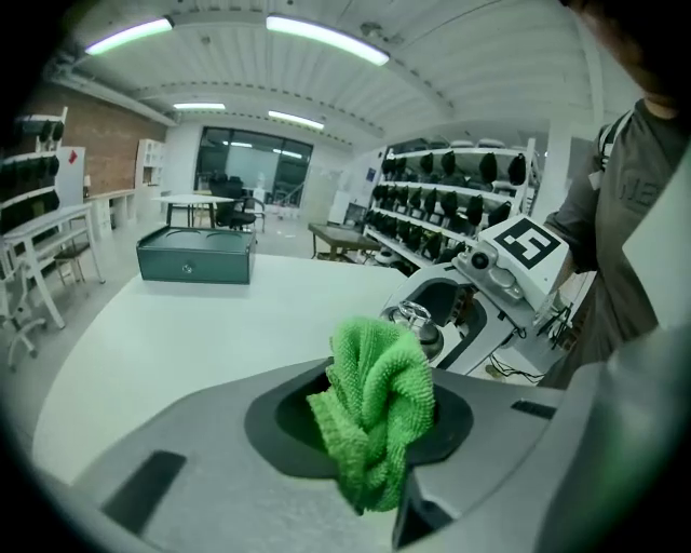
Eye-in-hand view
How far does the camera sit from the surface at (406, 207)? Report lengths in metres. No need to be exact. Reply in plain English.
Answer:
The surface at (406, 207) is at a depth of 1.97 metres.
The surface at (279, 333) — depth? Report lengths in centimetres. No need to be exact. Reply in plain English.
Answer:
The estimated depth of the surface at (279, 333) from the camera is 23 centimetres.
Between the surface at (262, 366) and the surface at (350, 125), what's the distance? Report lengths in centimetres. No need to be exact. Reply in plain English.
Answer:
The distance from the surface at (262, 366) to the surface at (350, 125) is 437 centimetres.
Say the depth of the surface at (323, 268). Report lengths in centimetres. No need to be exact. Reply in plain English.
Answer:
The surface at (323, 268) has a depth from the camera of 49 centimetres.
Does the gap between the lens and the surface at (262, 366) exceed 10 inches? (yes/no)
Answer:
no
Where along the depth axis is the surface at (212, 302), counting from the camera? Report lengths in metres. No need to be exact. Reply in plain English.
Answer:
In this image, the depth of the surface at (212, 302) is roughly 0.23 metres.
